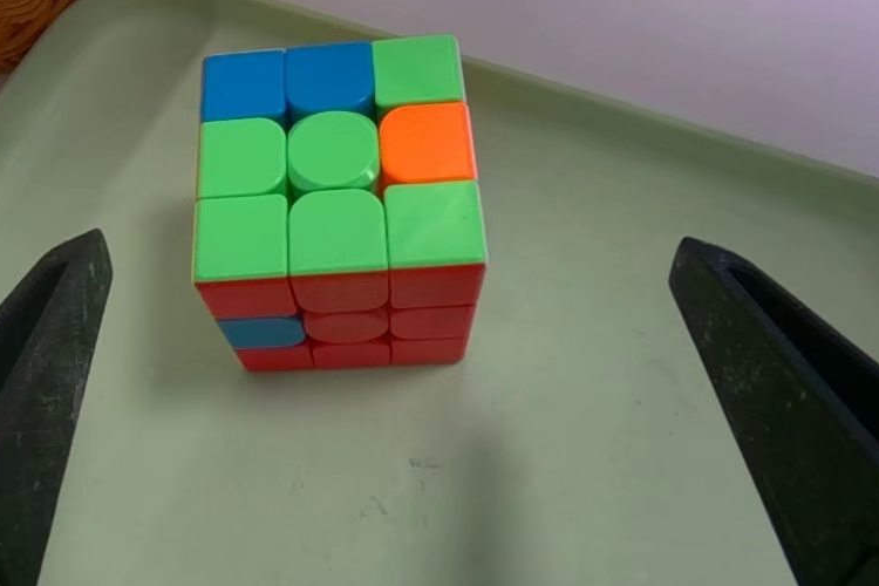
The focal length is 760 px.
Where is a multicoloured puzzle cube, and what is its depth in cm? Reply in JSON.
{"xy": [339, 260], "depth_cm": 14.1}
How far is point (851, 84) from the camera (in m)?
0.215
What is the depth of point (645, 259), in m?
0.197
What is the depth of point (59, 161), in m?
0.227
